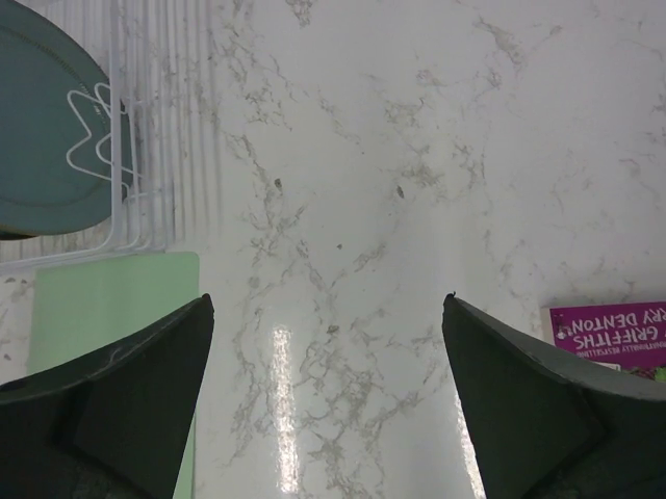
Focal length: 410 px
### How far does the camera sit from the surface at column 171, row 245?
approx. 45.2 cm

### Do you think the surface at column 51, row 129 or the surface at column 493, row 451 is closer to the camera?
the surface at column 493, row 451

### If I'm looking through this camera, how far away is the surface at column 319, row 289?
approx. 40.8 cm

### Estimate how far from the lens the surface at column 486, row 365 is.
approx. 10.8 cm

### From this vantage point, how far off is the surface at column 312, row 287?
approx. 41.0 cm

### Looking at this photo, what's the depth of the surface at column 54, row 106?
approx. 41.5 cm

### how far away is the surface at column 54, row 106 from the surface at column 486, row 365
approx. 48.2 cm

